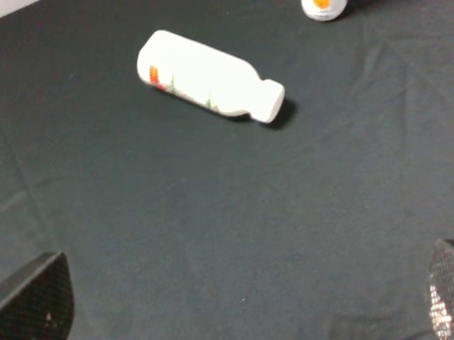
Operator: What would the white plastic bottle @ column 181, row 66 measure tip to tip? No need to be exact.
Robot: Around 0.15 meters, longest side.
Operator: gripper aperture needed for the white plastic bottle @ column 181, row 66? No need to be exact.
Robot: Best guess: 0.06 meters.
Operator: What's the z-distance of the white plastic bottle @ column 181, row 66 from the camera? No need to be exact.
Robot: Looks like 0.44 meters.
